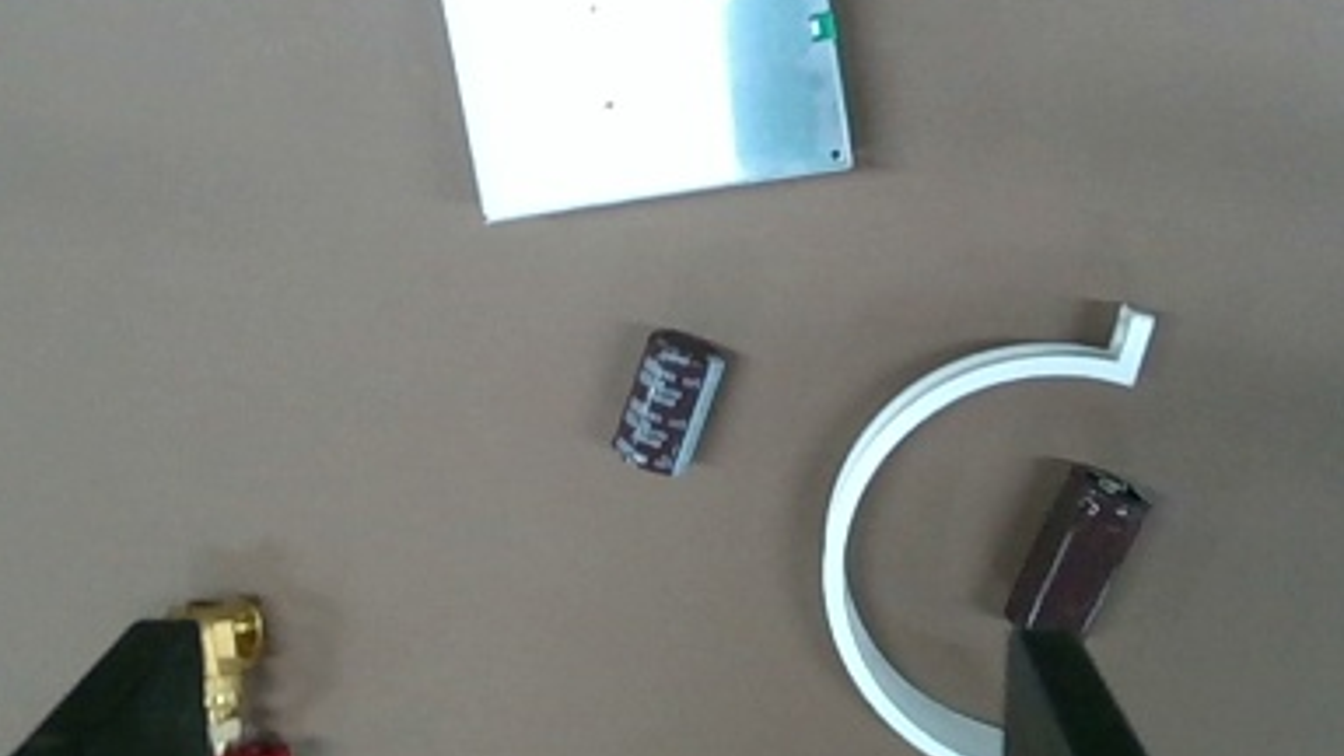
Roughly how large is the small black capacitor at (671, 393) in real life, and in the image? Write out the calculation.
Actual span: about 5.2 cm
Edges: (644, 471), (693, 336)
Apparent span = sqrt((693 - 644)^2 + (471 - 336)^2) = 144 px
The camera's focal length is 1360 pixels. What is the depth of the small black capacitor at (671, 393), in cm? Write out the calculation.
Distance = focal length * actual span / apparent span = 1360 * 5.2 / 144 = 49.1 cm
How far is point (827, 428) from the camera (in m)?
0.511
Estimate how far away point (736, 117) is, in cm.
46.1
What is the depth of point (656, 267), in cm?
51.0
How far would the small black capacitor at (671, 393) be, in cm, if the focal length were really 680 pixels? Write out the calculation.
Distance = focal length * actual span / apparent span = 680 * 5.2 / 144 = 24.6 cm
